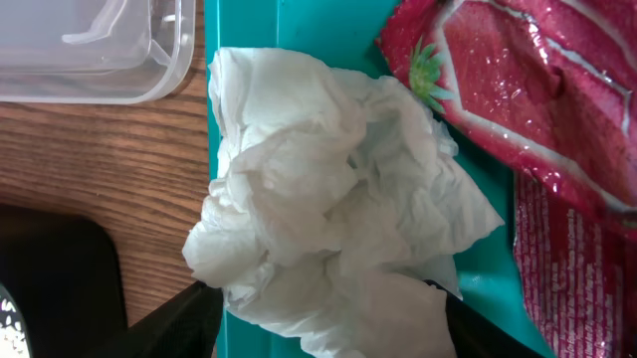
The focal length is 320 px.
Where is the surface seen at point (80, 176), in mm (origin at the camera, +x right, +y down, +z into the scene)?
(-103, -1, 137)

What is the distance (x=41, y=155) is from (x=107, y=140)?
1.48 inches

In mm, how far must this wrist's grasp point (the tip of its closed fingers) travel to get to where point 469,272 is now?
50

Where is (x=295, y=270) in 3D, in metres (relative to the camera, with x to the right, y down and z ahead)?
(-0.006, 0.023, 0.081)

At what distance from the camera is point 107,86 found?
115mm

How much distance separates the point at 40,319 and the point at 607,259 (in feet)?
0.548

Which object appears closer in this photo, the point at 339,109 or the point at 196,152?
the point at 339,109

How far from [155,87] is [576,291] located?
140mm

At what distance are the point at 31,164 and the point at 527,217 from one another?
7.65 inches

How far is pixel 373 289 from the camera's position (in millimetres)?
76

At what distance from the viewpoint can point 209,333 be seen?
87mm

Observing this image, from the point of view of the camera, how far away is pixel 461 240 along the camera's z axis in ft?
0.272

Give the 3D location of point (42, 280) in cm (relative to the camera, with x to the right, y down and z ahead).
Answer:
(-9.5, 3.5, 10.9)

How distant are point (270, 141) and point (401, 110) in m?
0.034

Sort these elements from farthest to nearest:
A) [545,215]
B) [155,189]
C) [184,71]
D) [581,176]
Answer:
[155,189] > [184,71] > [545,215] > [581,176]

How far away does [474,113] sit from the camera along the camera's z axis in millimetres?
78

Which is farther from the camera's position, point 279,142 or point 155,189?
point 155,189

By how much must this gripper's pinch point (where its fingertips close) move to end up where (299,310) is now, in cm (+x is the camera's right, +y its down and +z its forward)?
(-0.4, -0.1, -1.4)

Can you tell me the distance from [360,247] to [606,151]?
5.3cm

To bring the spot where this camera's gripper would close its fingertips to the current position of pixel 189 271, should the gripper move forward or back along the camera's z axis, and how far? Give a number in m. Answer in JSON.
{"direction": "forward", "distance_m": 0.041}

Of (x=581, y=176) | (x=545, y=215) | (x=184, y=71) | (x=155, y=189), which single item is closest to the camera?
(x=581, y=176)

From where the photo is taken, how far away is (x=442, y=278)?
3.50 inches

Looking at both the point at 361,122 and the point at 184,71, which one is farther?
the point at 184,71

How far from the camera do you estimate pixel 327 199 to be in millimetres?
78

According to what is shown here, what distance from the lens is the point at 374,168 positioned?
8.5 cm

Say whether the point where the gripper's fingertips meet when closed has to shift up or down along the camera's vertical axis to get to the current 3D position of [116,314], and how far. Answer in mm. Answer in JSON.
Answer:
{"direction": "down", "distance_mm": 27}

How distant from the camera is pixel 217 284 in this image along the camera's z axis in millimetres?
83
